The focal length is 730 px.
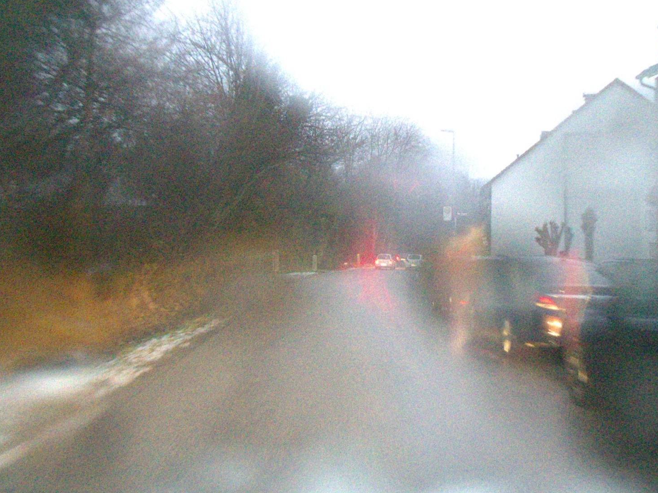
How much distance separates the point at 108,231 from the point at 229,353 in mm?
5781

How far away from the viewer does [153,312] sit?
17384mm

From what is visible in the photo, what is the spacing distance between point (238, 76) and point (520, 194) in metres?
23.2

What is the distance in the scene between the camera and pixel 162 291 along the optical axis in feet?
67.1

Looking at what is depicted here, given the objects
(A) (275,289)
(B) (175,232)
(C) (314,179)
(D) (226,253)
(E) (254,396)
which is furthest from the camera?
(C) (314,179)

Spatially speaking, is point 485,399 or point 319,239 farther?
point 319,239

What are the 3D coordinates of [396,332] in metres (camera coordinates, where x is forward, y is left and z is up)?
(13.11, -1.21, -1.48)

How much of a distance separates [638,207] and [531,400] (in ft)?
113

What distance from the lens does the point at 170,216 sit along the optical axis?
66.9ft

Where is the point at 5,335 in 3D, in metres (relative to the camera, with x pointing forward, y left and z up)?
(10.04, 4.43, -1.17)

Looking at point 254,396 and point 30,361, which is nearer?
point 254,396

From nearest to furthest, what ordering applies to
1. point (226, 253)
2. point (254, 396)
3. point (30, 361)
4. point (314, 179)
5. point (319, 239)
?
point (254, 396) < point (30, 361) < point (226, 253) < point (314, 179) < point (319, 239)

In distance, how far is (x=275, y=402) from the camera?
284 inches

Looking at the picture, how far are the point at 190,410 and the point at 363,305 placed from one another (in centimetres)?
1316

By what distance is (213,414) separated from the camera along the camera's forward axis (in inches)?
276

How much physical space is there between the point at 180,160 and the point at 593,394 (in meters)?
14.6

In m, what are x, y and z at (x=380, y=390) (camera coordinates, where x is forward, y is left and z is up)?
(7.71, -0.54, -1.46)

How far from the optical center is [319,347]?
11.1 meters

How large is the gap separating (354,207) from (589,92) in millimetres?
36046

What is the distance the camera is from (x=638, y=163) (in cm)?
3866

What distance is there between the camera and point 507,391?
804 centimetres

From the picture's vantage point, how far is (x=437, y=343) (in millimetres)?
11555

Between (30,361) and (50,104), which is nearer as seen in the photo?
(30,361)
